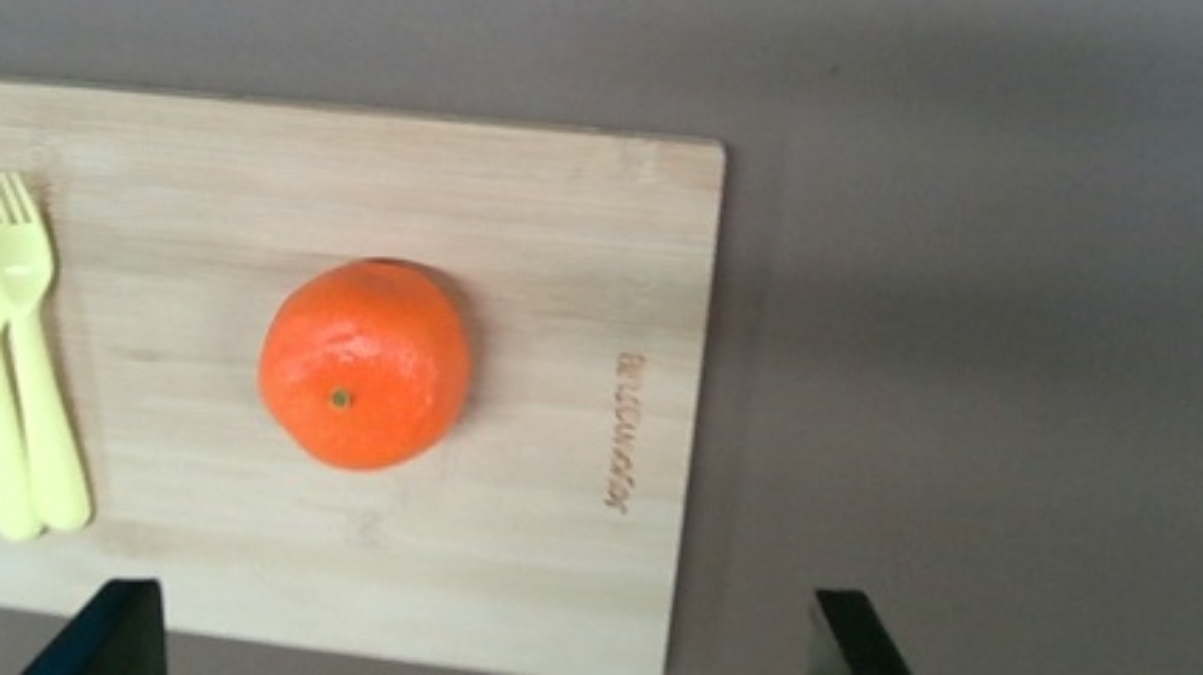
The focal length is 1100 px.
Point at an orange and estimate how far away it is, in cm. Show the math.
Pixel: (362, 357)
Opposite edges: (294, 438), (444, 288)
Size in pixels = √((444 - 294)² + (438 - 288)²) = 212 px
Physical size ≈ 7.5 cm
Distance = focal length × physical size / size in pixels = 1100 × 7.5 / 212 = 38.9 cm
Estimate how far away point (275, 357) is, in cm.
38.6
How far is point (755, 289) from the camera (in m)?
0.427
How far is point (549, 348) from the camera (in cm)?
42.9
